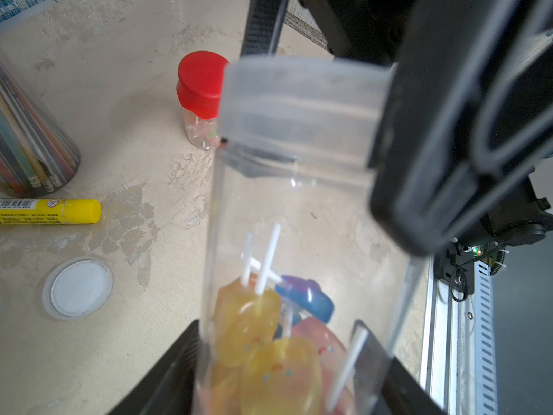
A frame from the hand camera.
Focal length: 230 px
Given the gripper's current pointing direction, how far ahead of the fingertips is the red lid at (200, 70)? -> 22.7 cm
How far to the side of the end effector does the yellow glue stick lie? -> 24.5 cm left
tell me up or down in the wrist image to point at the red lid at (200, 70) -> up
Which direction along the image's vertical axis must the gripper shift to point at the pencil holder at (19, 150)? -> up
Give me the fingertip distance to the white lid at (78, 284). -> 24.9 cm
